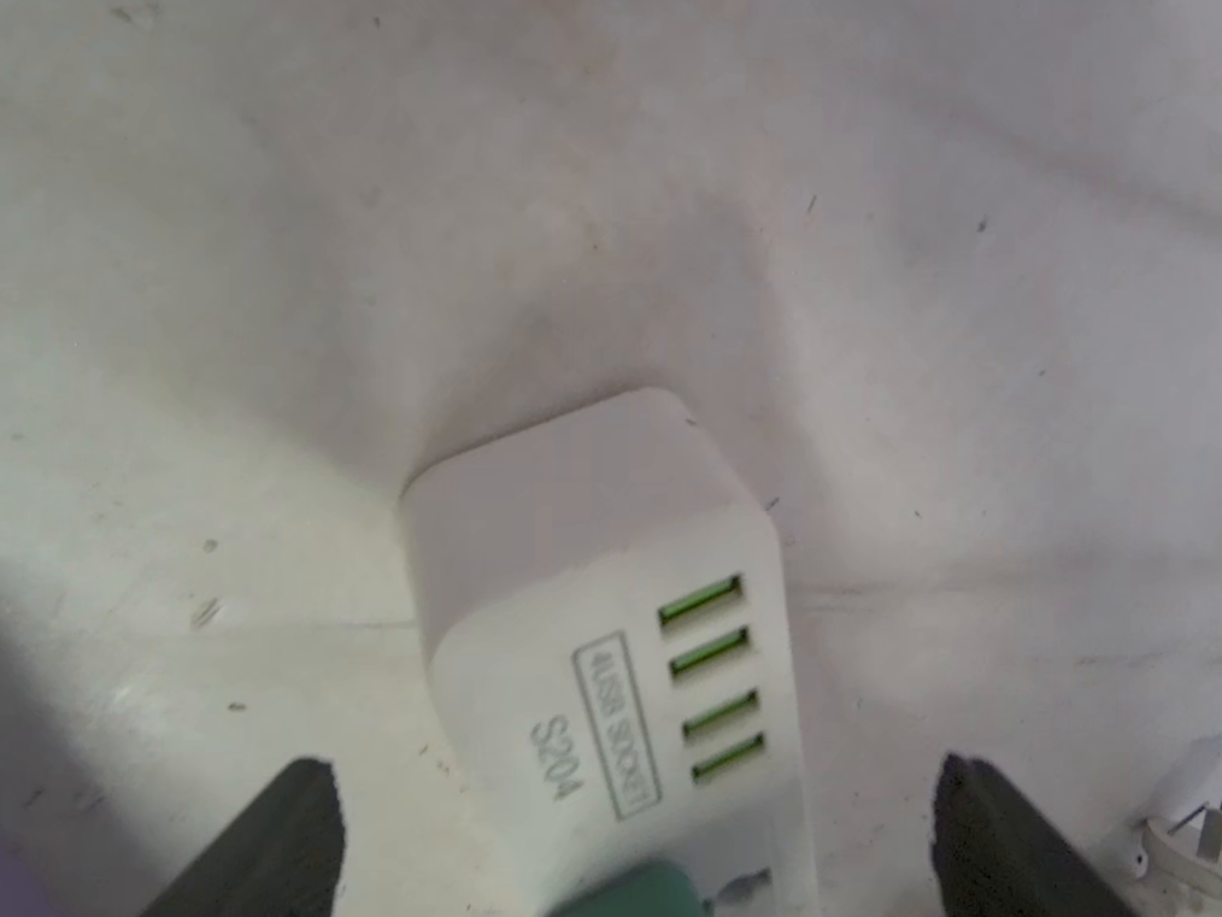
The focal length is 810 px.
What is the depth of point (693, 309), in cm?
13.2
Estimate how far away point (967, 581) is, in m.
0.19
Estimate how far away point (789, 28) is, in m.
0.12
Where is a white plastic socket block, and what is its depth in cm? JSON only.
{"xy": [591, 540], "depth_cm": 10.7}
